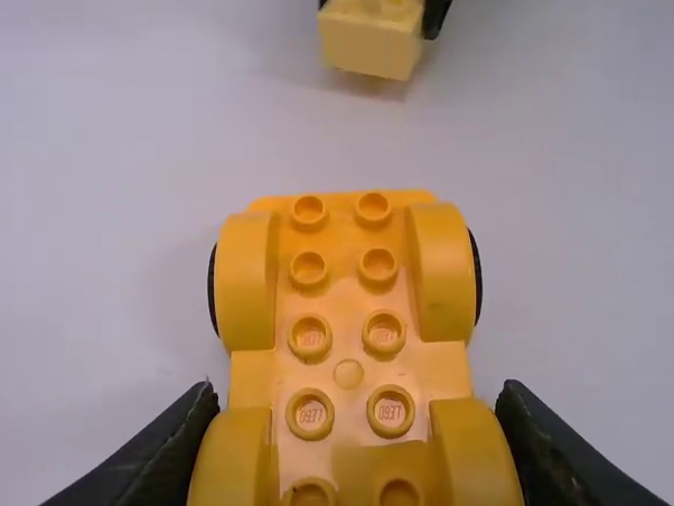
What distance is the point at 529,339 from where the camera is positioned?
0.389ft

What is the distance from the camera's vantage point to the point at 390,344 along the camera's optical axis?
0.292 feet

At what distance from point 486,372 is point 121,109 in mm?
158

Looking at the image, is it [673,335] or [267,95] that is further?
[267,95]

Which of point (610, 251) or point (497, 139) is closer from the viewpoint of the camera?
point (610, 251)

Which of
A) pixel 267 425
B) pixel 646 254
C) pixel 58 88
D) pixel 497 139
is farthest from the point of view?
pixel 58 88

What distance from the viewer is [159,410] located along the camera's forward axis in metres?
0.114

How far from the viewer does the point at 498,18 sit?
18.4 cm

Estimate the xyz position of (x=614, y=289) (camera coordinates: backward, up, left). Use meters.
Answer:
(-0.124, -0.011, -0.080)

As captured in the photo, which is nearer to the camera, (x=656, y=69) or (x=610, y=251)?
(x=610, y=251)

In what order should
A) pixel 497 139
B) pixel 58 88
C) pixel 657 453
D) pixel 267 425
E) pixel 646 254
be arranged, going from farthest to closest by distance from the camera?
1. pixel 58 88
2. pixel 497 139
3. pixel 646 254
4. pixel 657 453
5. pixel 267 425

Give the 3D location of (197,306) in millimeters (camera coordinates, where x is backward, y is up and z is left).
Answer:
(-127, -15, 40)

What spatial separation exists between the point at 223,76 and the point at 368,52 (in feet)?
0.203

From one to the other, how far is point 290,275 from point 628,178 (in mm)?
120

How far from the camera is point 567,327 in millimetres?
120

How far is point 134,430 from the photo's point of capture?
11.2 cm

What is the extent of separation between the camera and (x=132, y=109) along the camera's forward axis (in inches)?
6.55

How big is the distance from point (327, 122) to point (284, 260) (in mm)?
76

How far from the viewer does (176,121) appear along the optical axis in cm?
16.2

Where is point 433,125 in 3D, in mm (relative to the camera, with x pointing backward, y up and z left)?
(-156, 46, -35)

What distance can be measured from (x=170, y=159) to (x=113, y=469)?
0.377 feet

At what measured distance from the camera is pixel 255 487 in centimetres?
7.1

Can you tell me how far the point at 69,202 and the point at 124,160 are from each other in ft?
0.074
